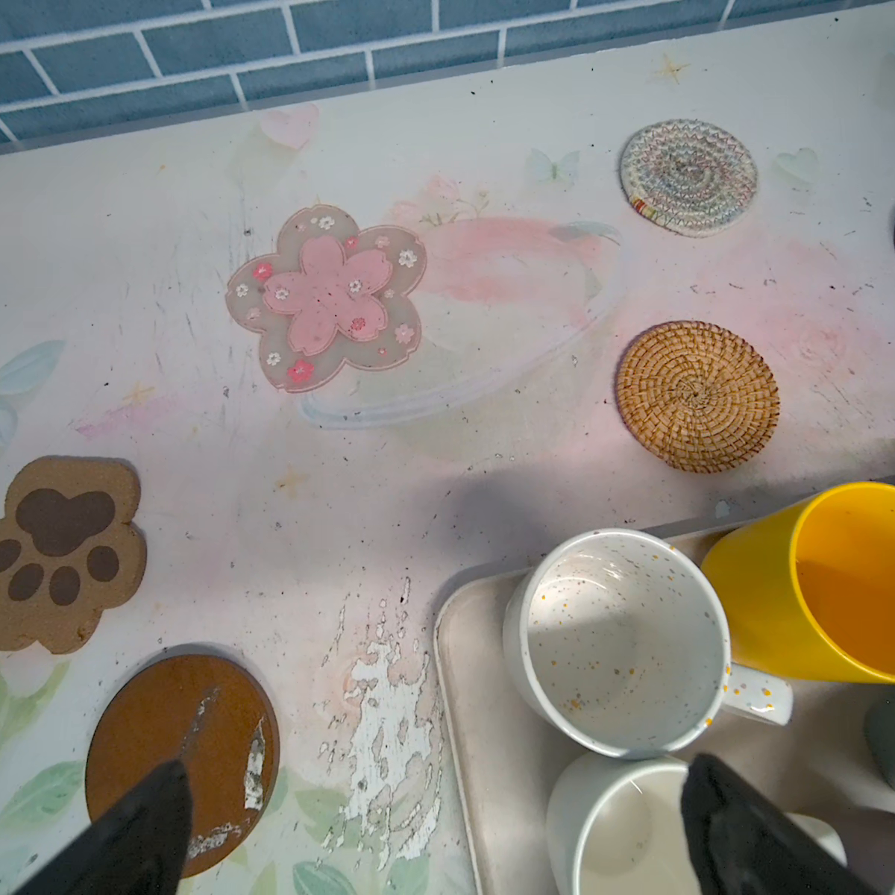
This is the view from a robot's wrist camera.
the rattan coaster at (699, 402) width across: 10.9 cm
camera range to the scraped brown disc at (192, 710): 29.3 cm
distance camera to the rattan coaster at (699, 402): 34.4 cm
